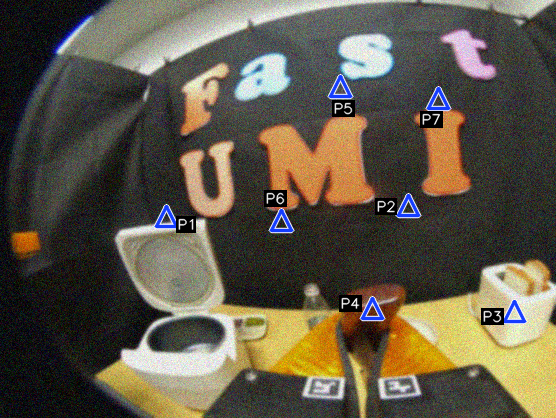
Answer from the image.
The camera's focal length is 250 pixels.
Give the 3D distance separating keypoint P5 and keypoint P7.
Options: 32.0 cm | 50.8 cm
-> 32.0 cm
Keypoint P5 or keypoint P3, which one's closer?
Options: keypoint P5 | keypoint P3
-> keypoint P3
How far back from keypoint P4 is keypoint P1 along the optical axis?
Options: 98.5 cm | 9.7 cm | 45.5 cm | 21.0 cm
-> 98.5 cm
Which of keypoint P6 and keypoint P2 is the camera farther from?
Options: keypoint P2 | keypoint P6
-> keypoint P6
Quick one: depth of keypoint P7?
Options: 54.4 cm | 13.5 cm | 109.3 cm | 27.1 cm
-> 54.4 cm
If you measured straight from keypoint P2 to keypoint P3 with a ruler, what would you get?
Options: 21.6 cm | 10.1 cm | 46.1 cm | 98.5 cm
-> 46.1 cm
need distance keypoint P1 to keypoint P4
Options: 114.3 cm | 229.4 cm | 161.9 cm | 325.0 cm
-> 114.3 cm
